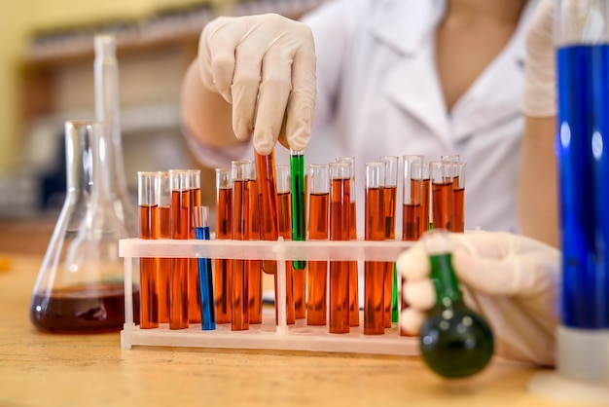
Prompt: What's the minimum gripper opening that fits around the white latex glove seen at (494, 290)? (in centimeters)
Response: 9.0 cm.

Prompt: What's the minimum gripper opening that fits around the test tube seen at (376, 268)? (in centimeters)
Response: 1.8 cm.

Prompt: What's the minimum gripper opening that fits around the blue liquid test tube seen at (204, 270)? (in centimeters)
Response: 1.1 cm.

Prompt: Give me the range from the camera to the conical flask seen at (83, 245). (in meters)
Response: 1.010 m.

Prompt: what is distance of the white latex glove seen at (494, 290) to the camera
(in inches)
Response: 30.3 in.

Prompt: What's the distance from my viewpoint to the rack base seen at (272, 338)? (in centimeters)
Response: 87.5 cm.

